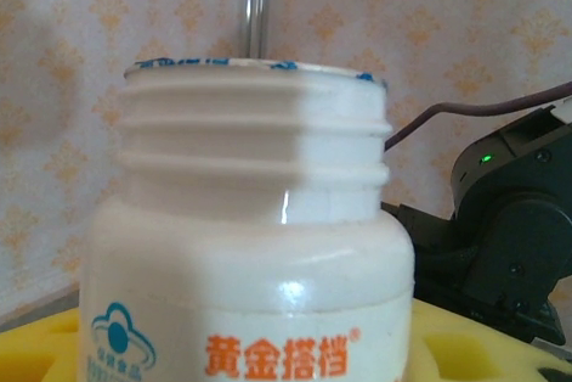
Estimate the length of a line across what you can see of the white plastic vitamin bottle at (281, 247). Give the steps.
True size ≈ 4.4 cm
Edges: (85, 242), (412, 251)
Size in the image = sqrt((412 - 85)^2 + (251 - 242)^2) = 327 px
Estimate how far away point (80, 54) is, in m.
0.577
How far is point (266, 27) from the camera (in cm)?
79.8
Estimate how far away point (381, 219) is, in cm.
6.4
